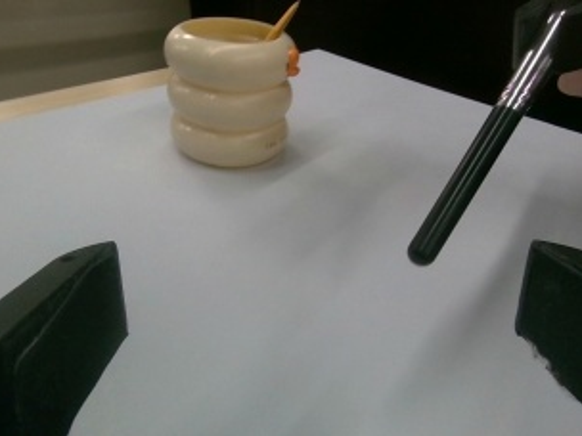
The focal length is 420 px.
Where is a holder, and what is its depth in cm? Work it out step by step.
Location: (228, 90)
Edge pixels: (169, 85), (290, 85)
Apparent span = 290 − 169 = 121 px
Physical span ≈ 9.4 cm
Depth = focal length × physical span / apparent span = 420 × 9.4 / 121 = 32.6 cm
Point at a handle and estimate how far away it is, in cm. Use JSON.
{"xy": [470, 180], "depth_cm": 16.7}
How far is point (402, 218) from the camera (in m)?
0.313
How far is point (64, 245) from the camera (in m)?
0.259
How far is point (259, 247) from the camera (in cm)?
27.3
